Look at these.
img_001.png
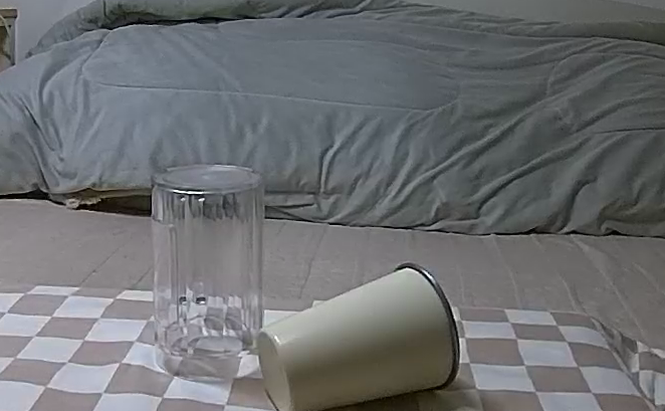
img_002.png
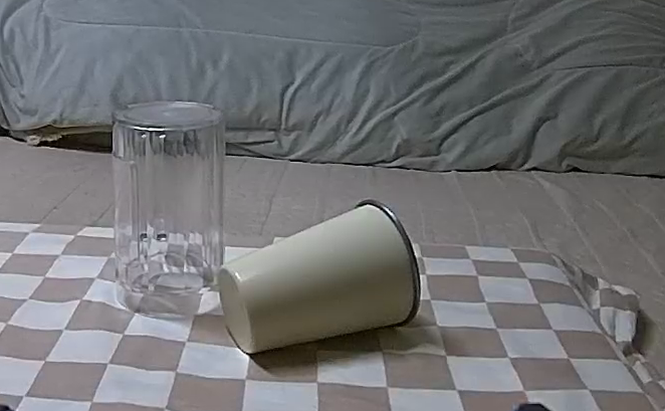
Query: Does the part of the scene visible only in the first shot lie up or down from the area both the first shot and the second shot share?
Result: up
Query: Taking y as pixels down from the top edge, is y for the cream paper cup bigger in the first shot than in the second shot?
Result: yes
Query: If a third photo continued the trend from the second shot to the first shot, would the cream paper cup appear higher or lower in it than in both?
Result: lower
